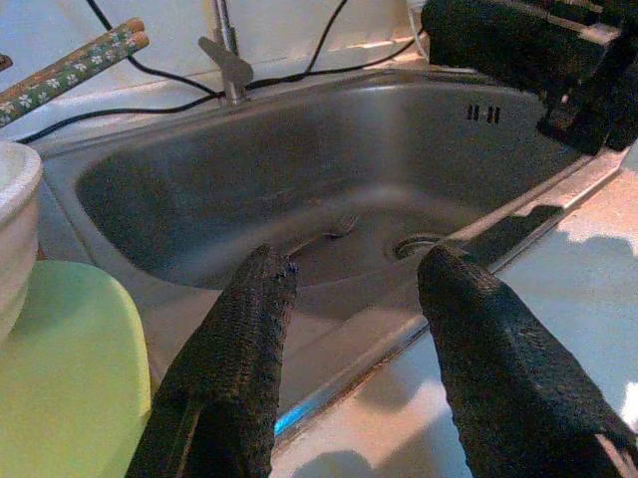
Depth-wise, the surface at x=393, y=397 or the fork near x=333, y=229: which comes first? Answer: That's the surface at x=393, y=397.
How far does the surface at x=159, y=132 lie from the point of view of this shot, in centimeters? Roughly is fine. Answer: 44 cm.
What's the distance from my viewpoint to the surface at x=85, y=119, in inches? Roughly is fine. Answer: Around 18 in.
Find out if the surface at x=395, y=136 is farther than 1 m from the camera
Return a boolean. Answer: False
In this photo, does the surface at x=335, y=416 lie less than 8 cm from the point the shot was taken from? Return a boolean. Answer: False
